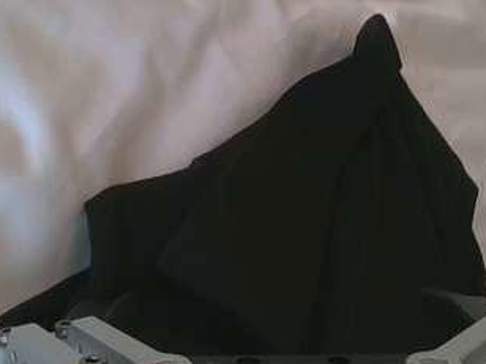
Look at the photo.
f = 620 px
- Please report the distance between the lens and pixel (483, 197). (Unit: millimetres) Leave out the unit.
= 524
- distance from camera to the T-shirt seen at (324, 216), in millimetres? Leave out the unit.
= 292
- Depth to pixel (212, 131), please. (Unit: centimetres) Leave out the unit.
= 26.6
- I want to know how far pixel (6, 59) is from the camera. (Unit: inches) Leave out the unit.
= 7.8
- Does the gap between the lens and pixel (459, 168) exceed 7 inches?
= Yes
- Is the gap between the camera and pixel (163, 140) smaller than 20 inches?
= Yes
